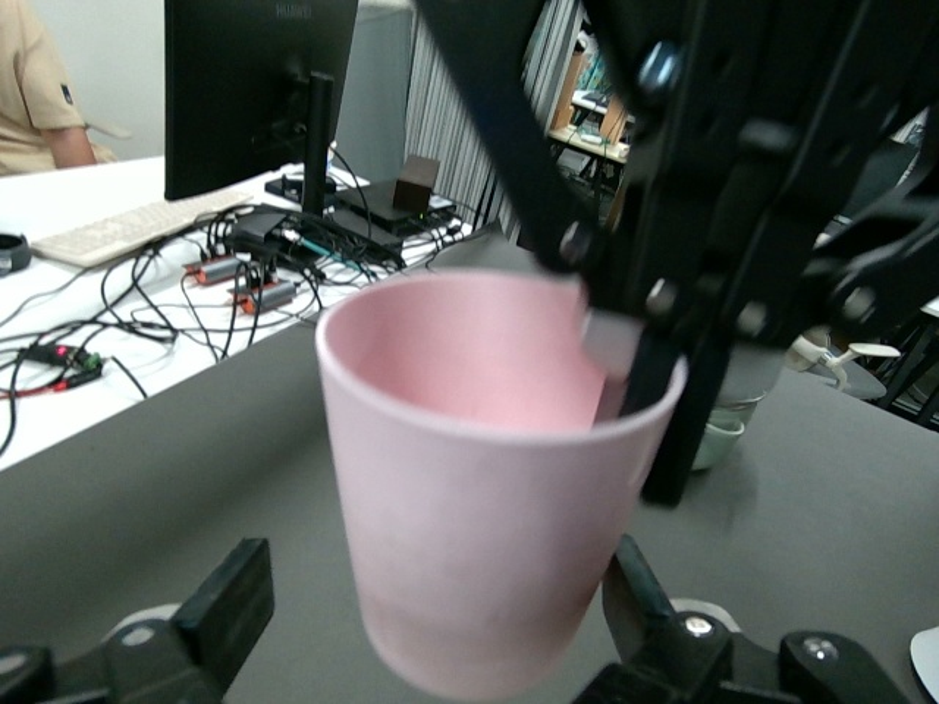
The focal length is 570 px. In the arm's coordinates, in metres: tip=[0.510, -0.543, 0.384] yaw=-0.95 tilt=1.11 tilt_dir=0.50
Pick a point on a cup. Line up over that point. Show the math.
Cup: pixel (492, 500)
Spot straight below the gripper: below the picture
Error right in the picture ≈ -0.003 m
Error up in the picture ≈ -0.037 m (measured in the arm's xy plane; from this camera angle, the point appears above the landing spot)
Picture right, in the arm's axes = (cos(yaw), sin(yaw)) = (cos(-0.95), sin(-0.95)) = (0.582, -0.813)
Picture up, in the arm's axes = (-sin(yaw), cos(yaw)) = (0.813, 0.582)
Move = error right · picture right + error up · picture up = -0.003 · (0.582, -0.813) + (-0.037) · (0.813, 0.582) = (-0.032, -0.019) m
Target = tip + move = (0.510, -0.543) + (-0.032, -0.019) = (0.478, -0.562) m
Length of the move = √((-0.032)² + (-0.019)²) = 0.037 m
Already lined up (within 0.02 m)? 0.037 ≥ 0.02, so no
